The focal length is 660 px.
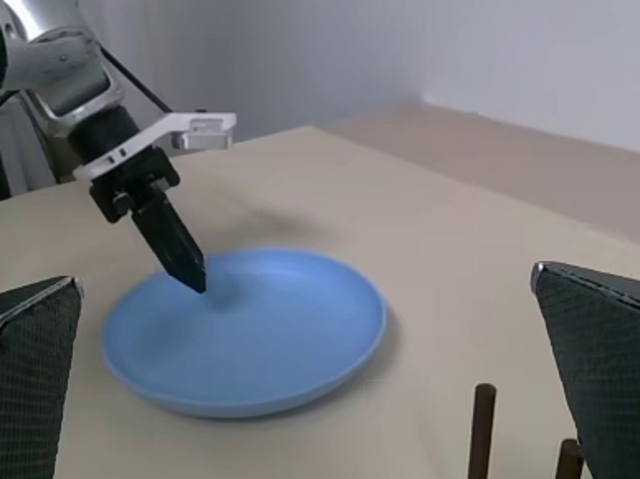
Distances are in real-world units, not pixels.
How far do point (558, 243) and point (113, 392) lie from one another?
14.69 inches

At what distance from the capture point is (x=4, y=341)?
0.069 m

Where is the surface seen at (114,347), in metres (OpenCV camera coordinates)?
(-0.136, 0.072, 0.420)

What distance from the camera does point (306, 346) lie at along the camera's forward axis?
0.428m

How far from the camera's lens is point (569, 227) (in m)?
0.582

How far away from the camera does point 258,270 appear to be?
527mm

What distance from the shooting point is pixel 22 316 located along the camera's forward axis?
0.245ft

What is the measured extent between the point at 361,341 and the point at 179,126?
0.207m

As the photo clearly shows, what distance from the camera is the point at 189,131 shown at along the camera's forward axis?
0.482 meters

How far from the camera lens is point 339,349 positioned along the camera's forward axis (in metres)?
0.418

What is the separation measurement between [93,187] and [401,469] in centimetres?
29.0

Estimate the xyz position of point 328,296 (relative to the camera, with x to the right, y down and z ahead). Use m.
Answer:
(0.005, 0.042, 0.486)

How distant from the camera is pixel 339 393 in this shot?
390 mm

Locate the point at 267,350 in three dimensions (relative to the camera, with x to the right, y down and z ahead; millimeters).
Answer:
(-35, 73, 426)

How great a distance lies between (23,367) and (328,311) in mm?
397

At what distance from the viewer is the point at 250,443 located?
0.354 metres

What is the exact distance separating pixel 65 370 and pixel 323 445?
0.913ft
